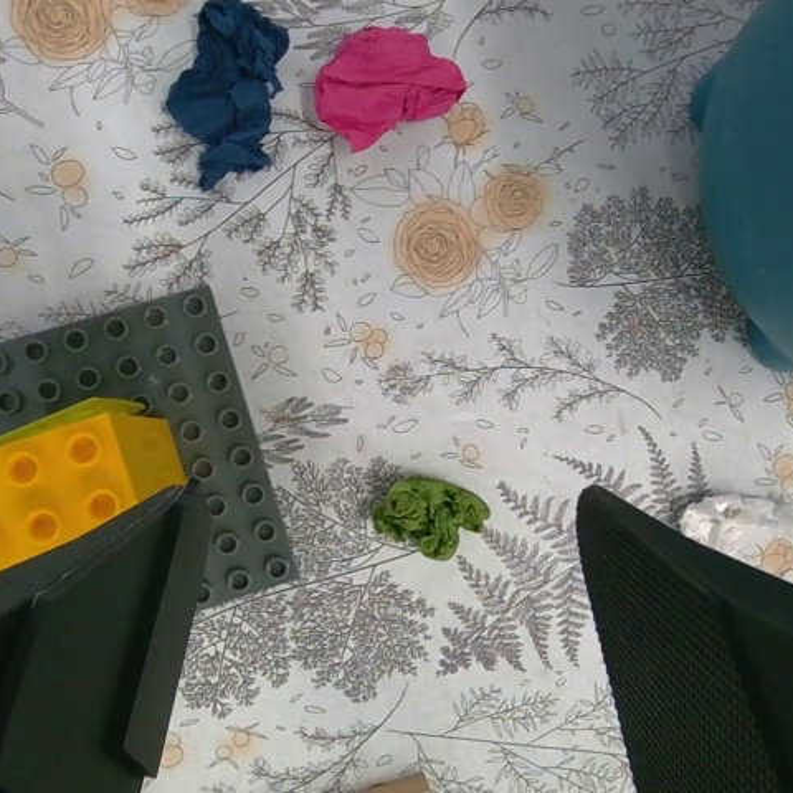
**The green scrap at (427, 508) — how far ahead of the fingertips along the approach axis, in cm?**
approximately 7.6 cm

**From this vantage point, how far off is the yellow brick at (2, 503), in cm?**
approximately 18.7 cm

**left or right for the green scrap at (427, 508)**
right

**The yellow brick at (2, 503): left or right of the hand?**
left

